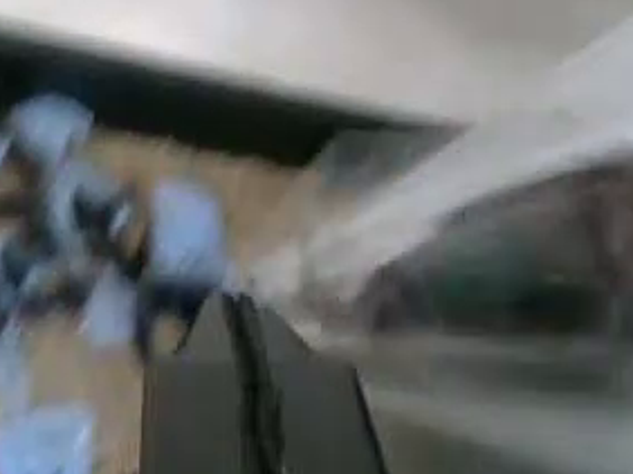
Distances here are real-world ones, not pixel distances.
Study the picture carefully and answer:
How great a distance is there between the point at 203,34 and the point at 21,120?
0.12 metres

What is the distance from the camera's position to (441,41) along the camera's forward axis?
1.613 ft

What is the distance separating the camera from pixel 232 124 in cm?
49.5

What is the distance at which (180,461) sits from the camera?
100 millimetres

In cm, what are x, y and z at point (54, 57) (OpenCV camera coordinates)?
(-16.1, -8.4, 44.0)

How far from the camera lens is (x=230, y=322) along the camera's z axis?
0.13 metres

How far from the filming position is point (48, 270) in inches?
16.26

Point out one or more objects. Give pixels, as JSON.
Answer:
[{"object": "garbage bag", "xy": [627, 333]}]

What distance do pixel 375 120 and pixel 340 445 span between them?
0.42 metres

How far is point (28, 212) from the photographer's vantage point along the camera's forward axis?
422 mm

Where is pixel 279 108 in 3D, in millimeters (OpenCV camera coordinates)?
(-26, -63, 498)

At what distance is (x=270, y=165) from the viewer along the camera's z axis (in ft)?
1.71

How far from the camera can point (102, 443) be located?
15.11 inches

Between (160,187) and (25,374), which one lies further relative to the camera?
(160,187)

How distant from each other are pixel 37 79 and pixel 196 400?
0.38 metres

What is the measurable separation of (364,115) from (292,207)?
6.6cm
